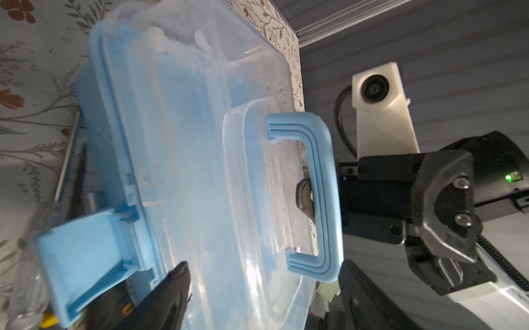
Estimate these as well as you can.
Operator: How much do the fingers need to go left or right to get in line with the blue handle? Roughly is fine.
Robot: Right: 3 centimeters
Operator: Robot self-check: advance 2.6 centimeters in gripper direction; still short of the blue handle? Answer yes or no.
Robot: Yes
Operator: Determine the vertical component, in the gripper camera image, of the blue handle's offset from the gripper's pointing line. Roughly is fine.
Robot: Up: 5 centimeters
